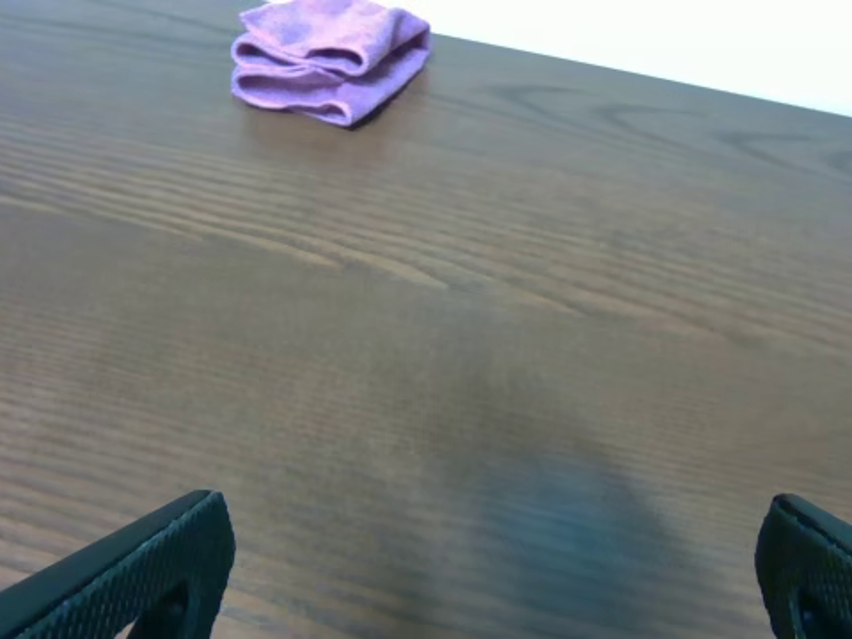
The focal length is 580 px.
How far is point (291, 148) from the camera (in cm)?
39.3
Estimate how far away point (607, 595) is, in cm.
22.1
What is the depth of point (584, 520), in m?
0.240
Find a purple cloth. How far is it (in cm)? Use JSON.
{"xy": [327, 54], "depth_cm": 40.4}
